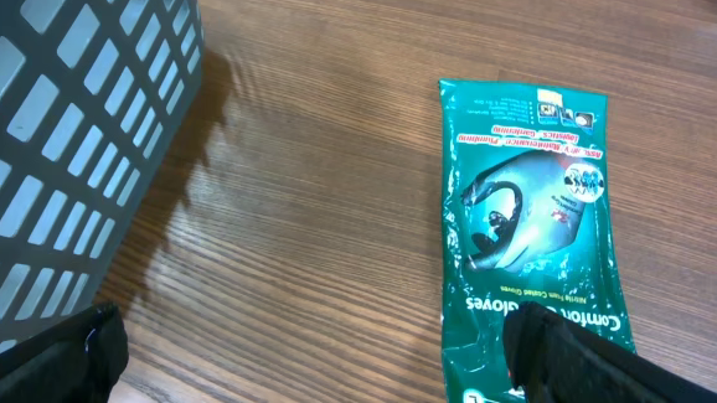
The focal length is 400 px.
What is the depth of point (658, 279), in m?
0.304
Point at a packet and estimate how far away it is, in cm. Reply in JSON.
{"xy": [525, 205], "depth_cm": 30.4}
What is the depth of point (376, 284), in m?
0.301
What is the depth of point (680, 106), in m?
0.354
